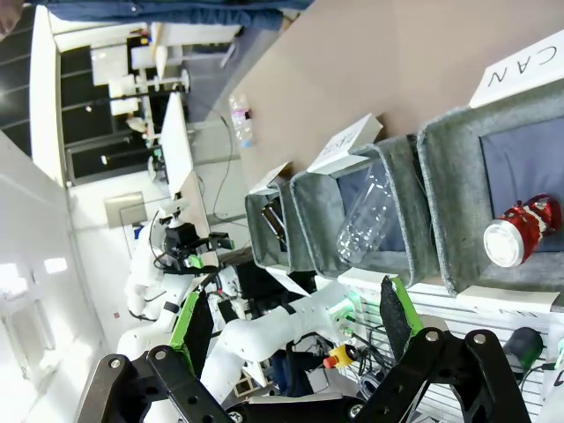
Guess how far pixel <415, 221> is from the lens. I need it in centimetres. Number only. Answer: 42
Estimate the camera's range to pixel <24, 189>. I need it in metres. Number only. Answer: 2.96
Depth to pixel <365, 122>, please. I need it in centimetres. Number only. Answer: 49
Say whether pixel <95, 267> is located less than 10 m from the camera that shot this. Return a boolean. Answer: True
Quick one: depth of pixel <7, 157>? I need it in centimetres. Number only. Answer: 257
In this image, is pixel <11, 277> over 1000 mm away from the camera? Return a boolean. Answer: True
